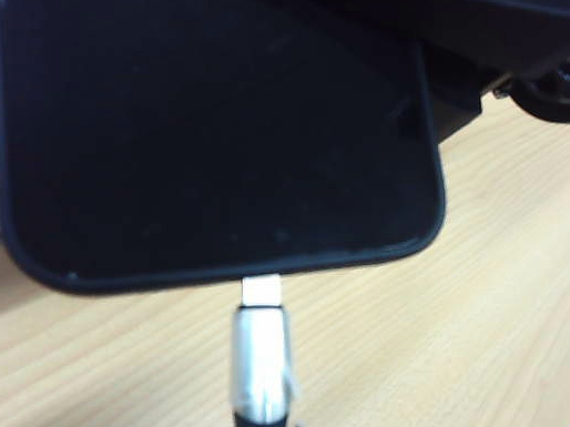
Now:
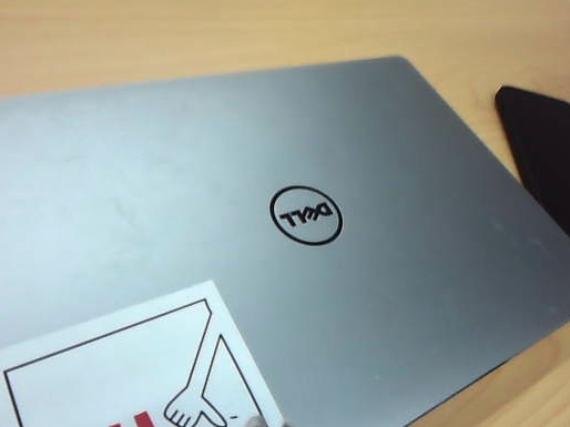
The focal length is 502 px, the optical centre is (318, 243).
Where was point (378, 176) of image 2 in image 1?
out of view
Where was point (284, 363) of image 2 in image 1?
out of view
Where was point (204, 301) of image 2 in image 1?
out of view
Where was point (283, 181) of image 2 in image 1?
out of view
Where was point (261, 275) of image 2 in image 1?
out of view
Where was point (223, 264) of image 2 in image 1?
out of view
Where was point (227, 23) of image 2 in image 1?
out of view
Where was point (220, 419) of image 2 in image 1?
out of view
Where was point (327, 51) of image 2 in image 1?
out of view
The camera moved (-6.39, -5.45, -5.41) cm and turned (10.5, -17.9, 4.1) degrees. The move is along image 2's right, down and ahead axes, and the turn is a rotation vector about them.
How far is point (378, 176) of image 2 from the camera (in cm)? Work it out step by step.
Match in image 1: out of view, so can't triangulate
Depth: about 30.3 cm
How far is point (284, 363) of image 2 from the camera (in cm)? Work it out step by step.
Match in image 1: out of view, so can't triangulate
Depth: about 21.4 cm
